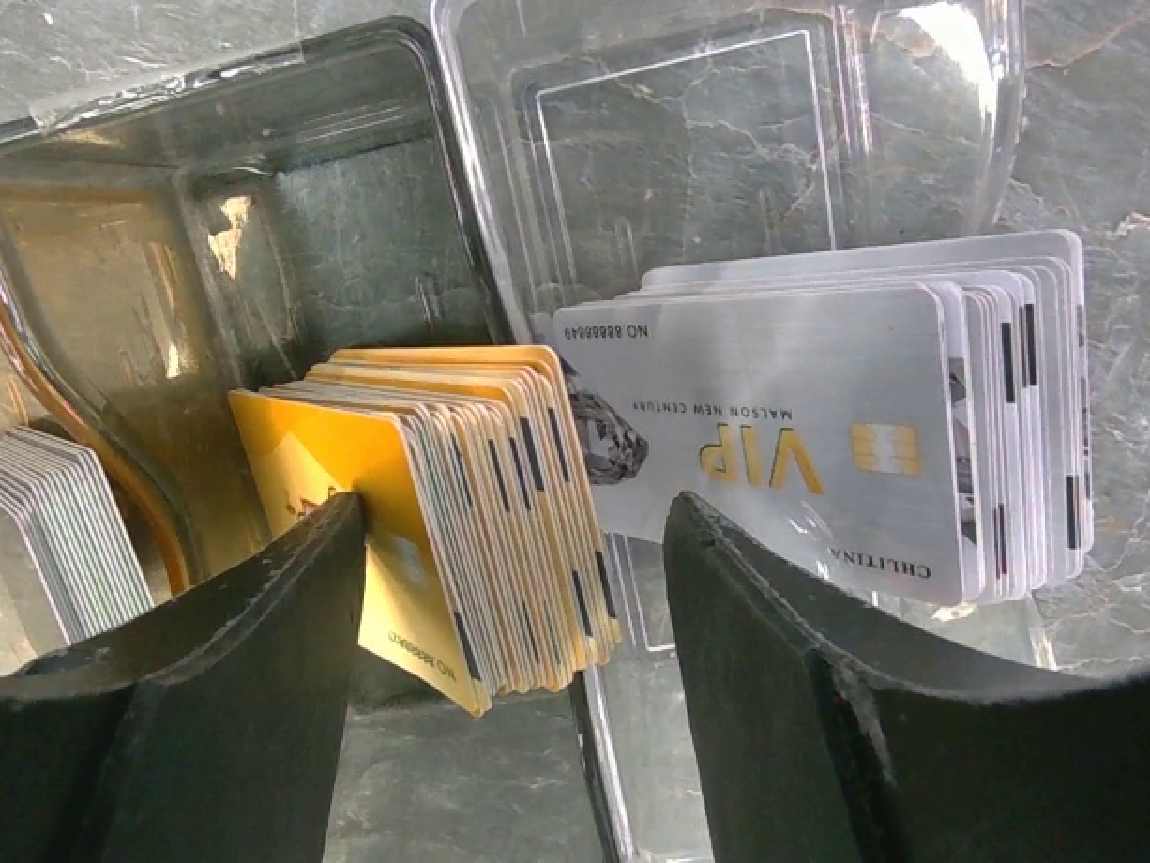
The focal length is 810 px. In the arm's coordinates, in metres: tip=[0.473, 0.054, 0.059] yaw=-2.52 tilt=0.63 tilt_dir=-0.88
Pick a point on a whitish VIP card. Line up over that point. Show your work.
Whitish VIP card: pixel (775, 389)
Where the gripper would land: (516, 506)
Gap right in the picture ≈ 0.046 m
Gap up in the picture ≈ 0.021 m
Picture right, in the arm's axes = (cos(yaw), sin(yaw)) = (cos(-2.52), sin(-2.52)) = (-0.813, -0.582)
Picture up, in the arm's axes = (-sin(yaw), cos(yaw)) = (0.582, -0.813)
Move = gap right × picture right + gap up × picture up = 0.046 × (-0.813, -0.582) + 0.021 × (0.582, -0.813) = (-0.025, -0.044) m
Goal = tip + move = (0.473, 0.054) + (-0.025, -0.044) = (0.448, 0.010) m
Distance to move = √((-0.025)² + (-0.044)²) = 0.051 m
Lined up before moving (within 0.02 m)? 0.051 ≥ 0.02, so no
